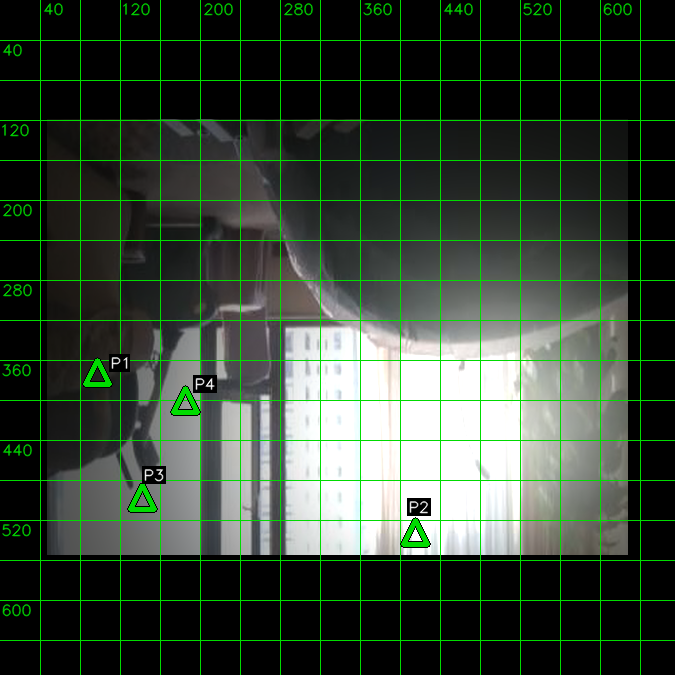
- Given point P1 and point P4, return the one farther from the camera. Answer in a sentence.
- Point P4 is the more distant one.
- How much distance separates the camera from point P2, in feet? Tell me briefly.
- Roughly 12.2ft from the viewpoint.
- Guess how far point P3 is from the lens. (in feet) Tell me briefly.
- Depth: 12.3ft.
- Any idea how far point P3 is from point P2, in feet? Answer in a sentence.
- That's roughly 7.6ft.
